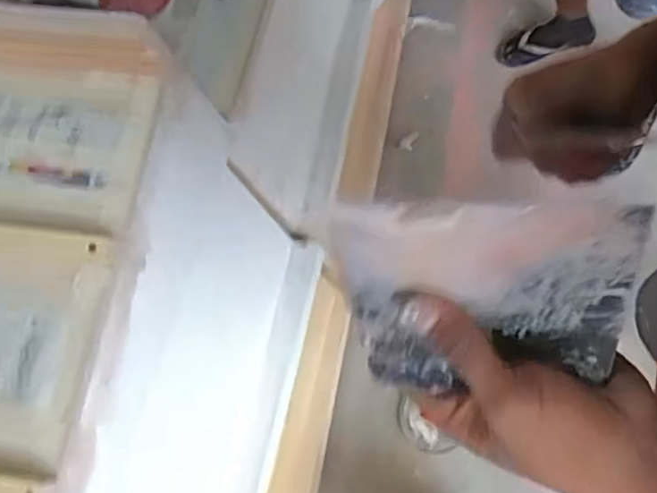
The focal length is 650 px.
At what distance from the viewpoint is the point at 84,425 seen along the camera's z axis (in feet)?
2.045

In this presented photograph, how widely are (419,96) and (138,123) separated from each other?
1.073 m

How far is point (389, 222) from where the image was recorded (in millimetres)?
294

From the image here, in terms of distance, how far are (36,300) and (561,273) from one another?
0.504 meters

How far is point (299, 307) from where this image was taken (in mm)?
1196

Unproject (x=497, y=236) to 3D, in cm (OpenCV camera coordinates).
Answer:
(7.7, -0.4, 28.8)

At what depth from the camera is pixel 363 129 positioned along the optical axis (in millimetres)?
1599

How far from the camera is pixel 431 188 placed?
5.053ft

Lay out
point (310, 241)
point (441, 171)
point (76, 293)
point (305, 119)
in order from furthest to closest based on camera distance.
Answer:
point (441, 171), point (305, 119), point (310, 241), point (76, 293)

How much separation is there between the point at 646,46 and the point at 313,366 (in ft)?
3.536

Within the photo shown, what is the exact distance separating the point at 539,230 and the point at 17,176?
0.557 meters

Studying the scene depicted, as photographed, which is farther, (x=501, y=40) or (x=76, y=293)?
(x=501, y=40)

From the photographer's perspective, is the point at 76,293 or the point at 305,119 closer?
the point at 76,293

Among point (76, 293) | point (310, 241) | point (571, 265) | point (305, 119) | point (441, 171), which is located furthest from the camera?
point (441, 171)

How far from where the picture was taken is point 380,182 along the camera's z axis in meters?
1.554

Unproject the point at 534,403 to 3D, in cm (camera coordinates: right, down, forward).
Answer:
(9.1, 6.9, 27.9)

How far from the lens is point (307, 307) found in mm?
1201

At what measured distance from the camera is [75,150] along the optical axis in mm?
664

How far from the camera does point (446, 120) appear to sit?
5.271 feet

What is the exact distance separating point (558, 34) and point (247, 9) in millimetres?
972

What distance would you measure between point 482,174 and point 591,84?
119.8 centimetres

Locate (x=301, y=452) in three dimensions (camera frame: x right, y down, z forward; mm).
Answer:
(-37, 395, 1345)
